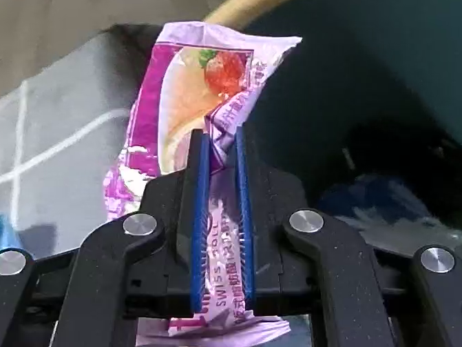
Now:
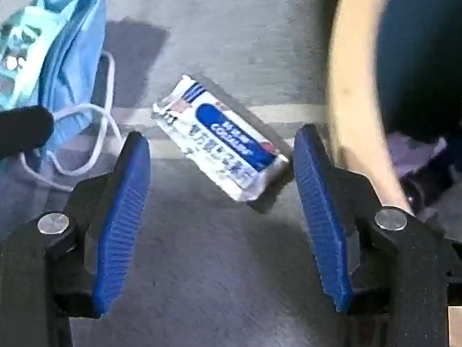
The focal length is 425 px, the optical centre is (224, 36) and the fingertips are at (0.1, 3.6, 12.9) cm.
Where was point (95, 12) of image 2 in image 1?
[7, 234]
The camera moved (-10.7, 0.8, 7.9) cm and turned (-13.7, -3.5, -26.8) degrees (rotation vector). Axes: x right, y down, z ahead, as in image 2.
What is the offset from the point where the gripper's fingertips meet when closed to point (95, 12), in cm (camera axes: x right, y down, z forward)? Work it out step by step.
Same point in image 1: (7, 234)
Lens distortion: too large to triangulate
Depth ≈ 18.9 cm
Right of the camera ≈ -6.0 cm
Down from the camera ≈ -1.1 cm
From the fingertips = (right, down, depth) − fingertips = (-6.0, -1.1, 18.9) − (0.1, 3.6, 12.9) = (-6.1, -4.7, 6.0) cm
Between the fingers? no
